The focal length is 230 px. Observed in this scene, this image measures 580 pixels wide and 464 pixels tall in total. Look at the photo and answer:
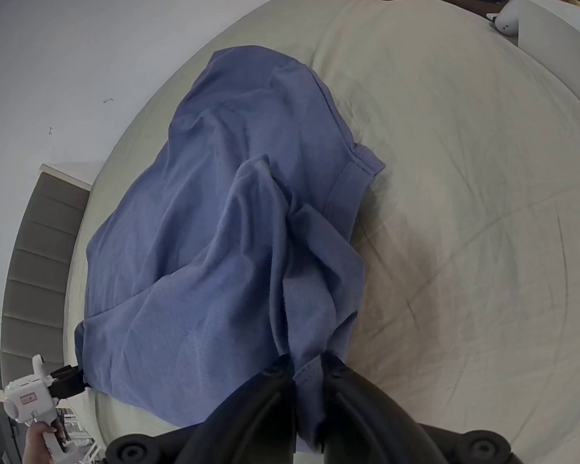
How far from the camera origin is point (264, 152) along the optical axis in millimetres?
170

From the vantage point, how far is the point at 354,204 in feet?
0.423

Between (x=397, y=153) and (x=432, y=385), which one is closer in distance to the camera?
(x=432, y=385)

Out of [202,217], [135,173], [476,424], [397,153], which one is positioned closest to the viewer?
[476,424]

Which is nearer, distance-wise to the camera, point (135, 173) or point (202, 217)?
point (202, 217)

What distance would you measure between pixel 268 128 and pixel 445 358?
19.3 cm

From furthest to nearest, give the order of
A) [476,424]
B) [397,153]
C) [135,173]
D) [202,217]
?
[135,173] > [202,217] > [397,153] > [476,424]

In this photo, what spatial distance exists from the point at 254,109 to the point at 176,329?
198mm

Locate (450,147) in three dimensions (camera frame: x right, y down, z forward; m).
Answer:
(0.096, -0.055, 0.117)

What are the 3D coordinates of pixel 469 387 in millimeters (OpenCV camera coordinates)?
(85, 71, 71)

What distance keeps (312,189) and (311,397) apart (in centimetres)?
11.2

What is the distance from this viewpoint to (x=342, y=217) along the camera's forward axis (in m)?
0.130

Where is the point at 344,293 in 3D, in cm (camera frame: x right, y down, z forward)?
(2.6, 3.0, 10.9)

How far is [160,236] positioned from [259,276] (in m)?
0.131

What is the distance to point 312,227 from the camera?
12.1cm

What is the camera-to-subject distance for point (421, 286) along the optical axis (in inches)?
4.03

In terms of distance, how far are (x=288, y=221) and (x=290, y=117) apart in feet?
0.295

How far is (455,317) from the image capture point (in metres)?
0.088

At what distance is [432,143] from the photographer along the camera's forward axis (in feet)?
0.407

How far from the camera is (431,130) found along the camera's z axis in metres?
0.127

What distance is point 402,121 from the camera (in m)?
0.140

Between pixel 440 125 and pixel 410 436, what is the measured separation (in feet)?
0.547

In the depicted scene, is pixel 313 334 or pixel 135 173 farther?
pixel 135 173
